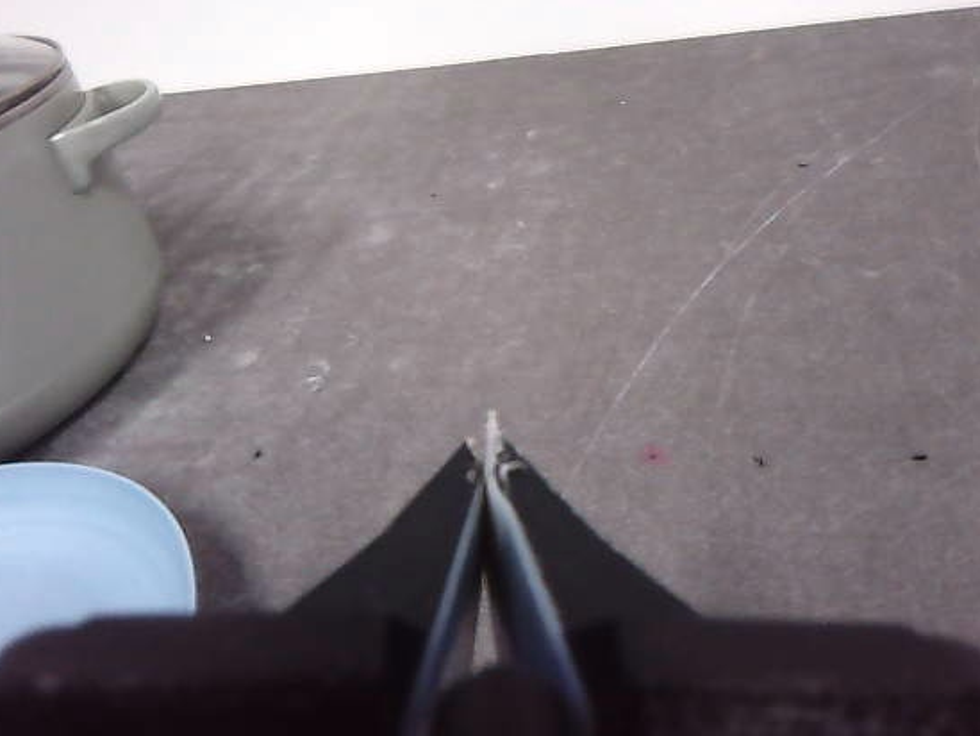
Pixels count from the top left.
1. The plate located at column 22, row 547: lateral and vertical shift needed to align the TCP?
6.7 in to the left; 4.7 in down.
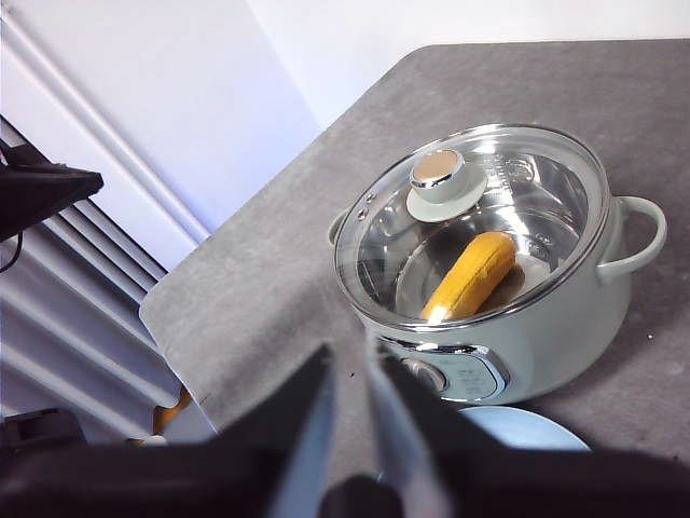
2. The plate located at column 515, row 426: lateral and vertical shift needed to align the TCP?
5.3 in to the right; 8.1 in down.
